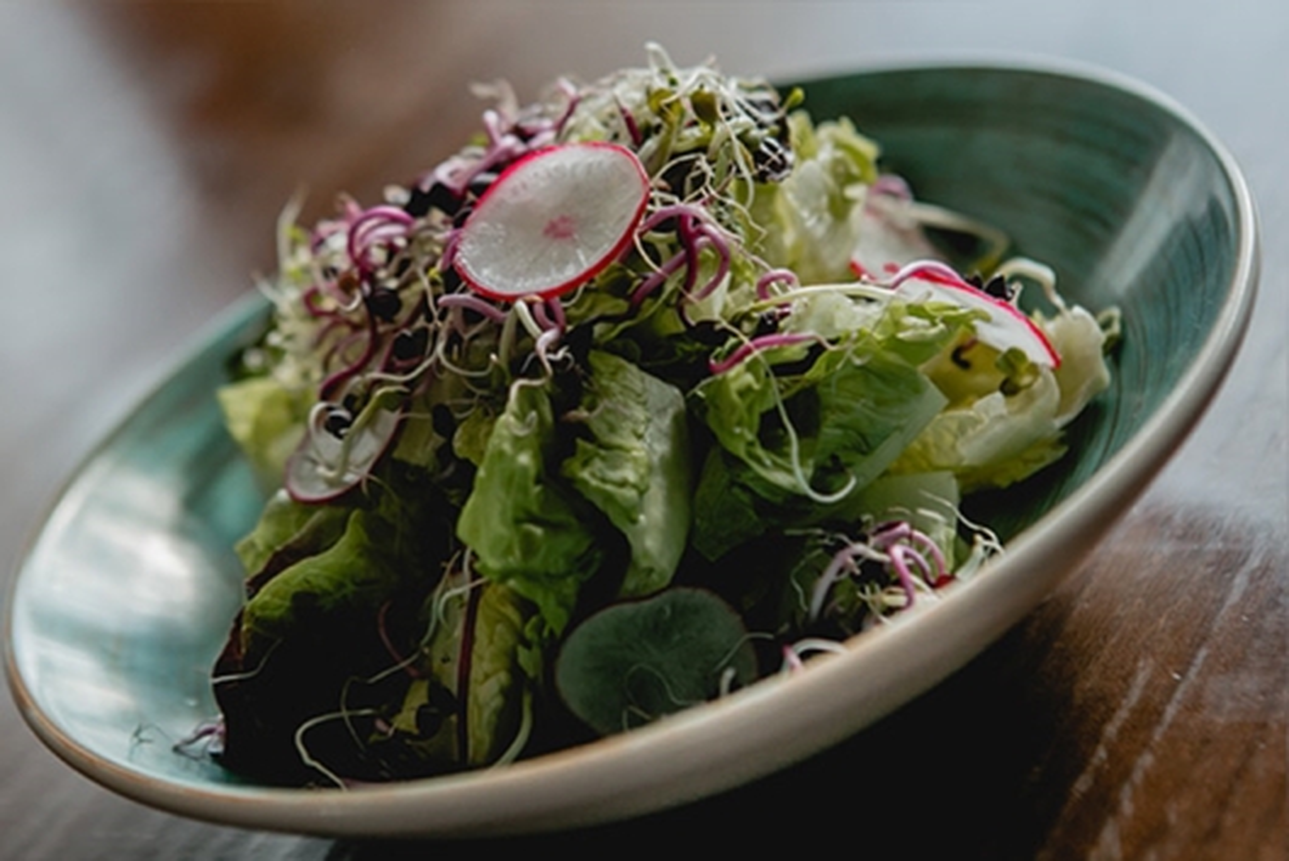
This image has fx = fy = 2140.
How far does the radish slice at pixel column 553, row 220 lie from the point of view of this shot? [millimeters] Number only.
364
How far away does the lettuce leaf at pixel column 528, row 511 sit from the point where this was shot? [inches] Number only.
13.0
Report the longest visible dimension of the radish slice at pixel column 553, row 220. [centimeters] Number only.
3.6
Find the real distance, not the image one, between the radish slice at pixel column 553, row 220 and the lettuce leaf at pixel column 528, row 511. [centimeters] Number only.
5.9
